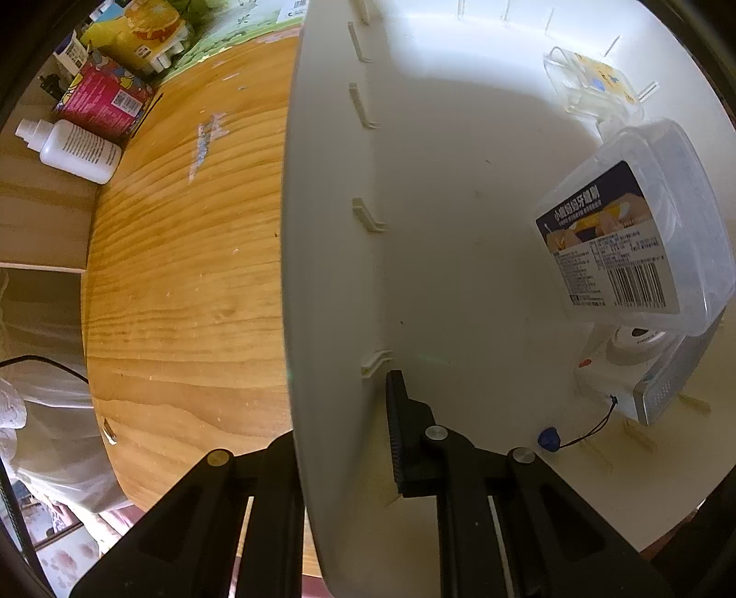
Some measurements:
camera depth of the point at column 269, row 405 (centimetres)	14.1
the point at column 420, row 295 camera depth (centimetres)	12.7
the point at column 318, row 403 or the point at column 504, row 220 in front	point at column 318, row 403
the point at column 385, row 349 depth (centimetres)	12.7
true distance the point at column 263, row 225 to the point at column 318, row 403 (centimetres)	11.4
